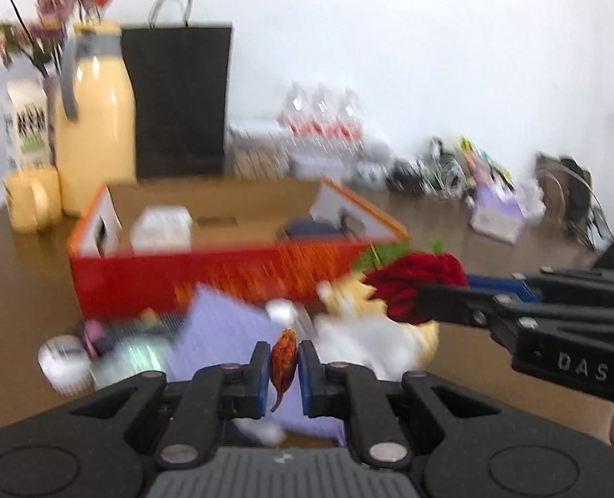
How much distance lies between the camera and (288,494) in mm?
48

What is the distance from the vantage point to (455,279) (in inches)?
6.72

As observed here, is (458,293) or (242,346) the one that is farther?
(242,346)

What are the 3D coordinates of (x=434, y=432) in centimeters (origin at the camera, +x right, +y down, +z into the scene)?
(2.9, 4.1, 6.9)

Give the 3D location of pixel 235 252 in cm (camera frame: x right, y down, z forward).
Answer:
(-5.9, 0.3, 29.5)

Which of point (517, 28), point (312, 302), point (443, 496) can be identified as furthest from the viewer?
point (517, 28)

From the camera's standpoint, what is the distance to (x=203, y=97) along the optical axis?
61.0cm

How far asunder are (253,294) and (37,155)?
1.708 feet

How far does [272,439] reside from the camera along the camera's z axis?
0.196 m

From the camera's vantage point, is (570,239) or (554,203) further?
(554,203)

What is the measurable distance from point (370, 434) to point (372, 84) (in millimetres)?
878

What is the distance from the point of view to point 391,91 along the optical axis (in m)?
0.829

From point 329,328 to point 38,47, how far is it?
0.707 m

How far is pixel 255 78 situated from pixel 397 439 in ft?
2.605

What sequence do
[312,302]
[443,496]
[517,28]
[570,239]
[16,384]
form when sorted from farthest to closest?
[517,28]
[570,239]
[312,302]
[16,384]
[443,496]

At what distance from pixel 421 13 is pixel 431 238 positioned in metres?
0.632

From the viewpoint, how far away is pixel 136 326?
213 millimetres

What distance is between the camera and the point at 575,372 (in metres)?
0.090

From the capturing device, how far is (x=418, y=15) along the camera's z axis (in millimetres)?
754

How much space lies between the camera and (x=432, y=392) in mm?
84

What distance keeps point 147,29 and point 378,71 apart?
0.543 m

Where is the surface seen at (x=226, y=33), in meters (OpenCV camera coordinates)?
(-0.141, -0.400, 0.560)

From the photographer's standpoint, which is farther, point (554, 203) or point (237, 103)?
point (554, 203)
